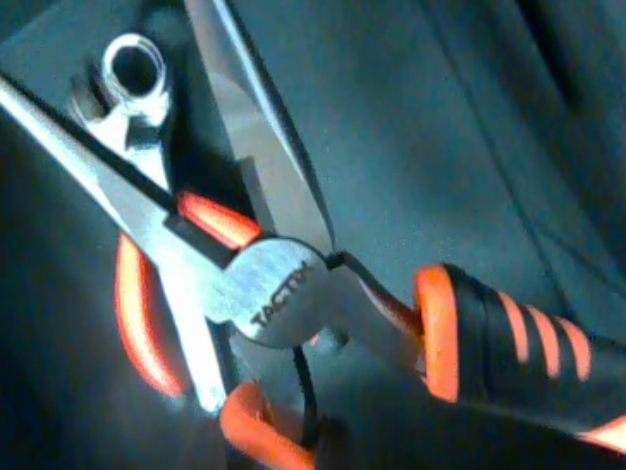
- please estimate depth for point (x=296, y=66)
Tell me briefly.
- From where the picture was taken, point (x=296, y=66) is about 6.3 inches away.
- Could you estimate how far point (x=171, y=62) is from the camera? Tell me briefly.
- From the lens, point (x=171, y=62) is about 6.3 inches away.
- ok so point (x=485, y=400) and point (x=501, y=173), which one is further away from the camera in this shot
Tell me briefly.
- Between point (x=485, y=400) and point (x=501, y=173), the object deeper in the scene is point (x=501, y=173).
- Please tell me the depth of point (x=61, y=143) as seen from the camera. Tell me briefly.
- From the viewpoint of this photo, point (x=61, y=143) is 3.1 inches away.
